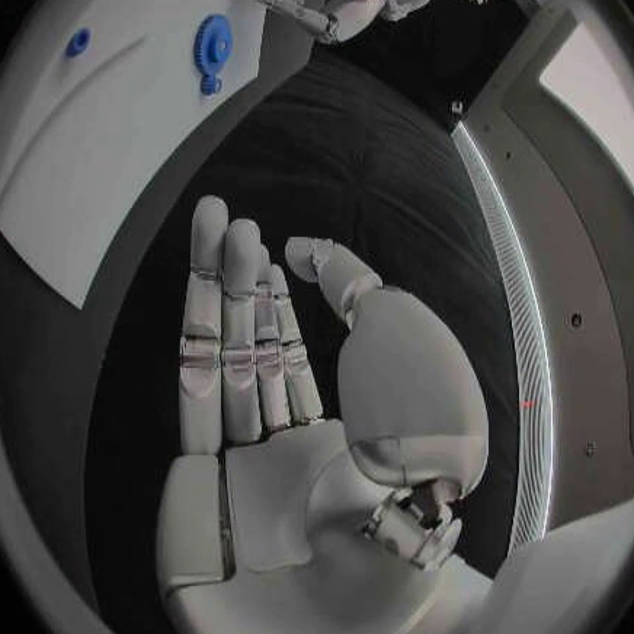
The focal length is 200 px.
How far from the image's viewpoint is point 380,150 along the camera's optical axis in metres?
1.124

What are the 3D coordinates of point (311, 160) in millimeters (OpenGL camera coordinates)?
(-31, 655, -895)

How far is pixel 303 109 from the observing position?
102.5cm

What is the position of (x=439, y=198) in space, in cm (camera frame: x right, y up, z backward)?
(93.4, 72.1, -119.8)

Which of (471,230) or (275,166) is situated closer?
(275,166)

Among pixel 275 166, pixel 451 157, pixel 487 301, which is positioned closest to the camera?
pixel 275 166

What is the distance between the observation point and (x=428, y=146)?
58.80 inches

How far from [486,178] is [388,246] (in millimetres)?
1990

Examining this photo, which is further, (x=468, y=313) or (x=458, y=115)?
(x=458, y=115)

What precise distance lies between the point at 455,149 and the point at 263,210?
114.55 inches

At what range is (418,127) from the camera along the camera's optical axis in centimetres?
159.6

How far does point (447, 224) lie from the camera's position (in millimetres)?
1118

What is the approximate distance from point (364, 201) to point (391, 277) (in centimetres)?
35.6

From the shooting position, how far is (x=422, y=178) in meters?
1.201

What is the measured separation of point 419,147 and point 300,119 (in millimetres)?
1170

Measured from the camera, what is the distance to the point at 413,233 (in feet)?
3.145

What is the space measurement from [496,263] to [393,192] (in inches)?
47.35

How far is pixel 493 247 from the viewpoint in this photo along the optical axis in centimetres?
135.0

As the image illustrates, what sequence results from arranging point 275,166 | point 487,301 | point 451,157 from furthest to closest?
point 451,157 → point 487,301 → point 275,166

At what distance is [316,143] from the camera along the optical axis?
0.947 metres

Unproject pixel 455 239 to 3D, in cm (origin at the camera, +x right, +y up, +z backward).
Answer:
(96.4, 42.9, -110.5)

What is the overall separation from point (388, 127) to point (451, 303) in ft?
4.406

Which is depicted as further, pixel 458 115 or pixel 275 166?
pixel 458 115
